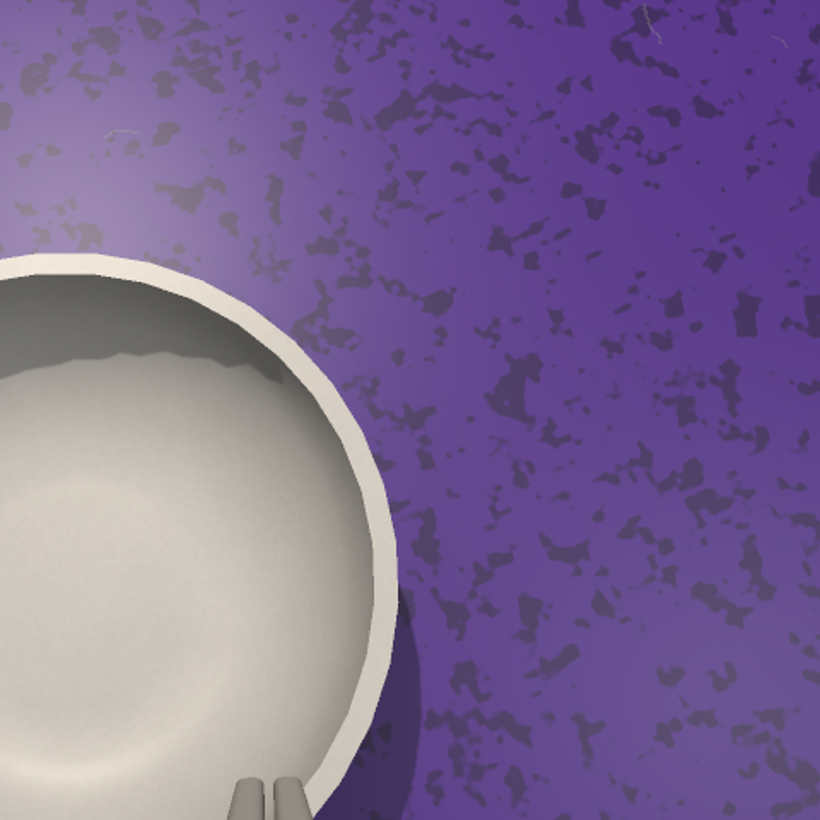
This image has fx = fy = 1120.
in-plane offset from the gripper axis to the bowl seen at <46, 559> ... left 3.1 centimeters and up 0.8 centimeters
point <320, 135> left/right of gripper ... right
distance camera to the bowl ... 16.2 centimeters
gripper advance to level with point <320, 135> ... 9.1 centimeters
required lateral move for point <16, 363> ... left
point <16, 363> forward offset from the fingertips along the gripper's axis ... 5.8 centimeters
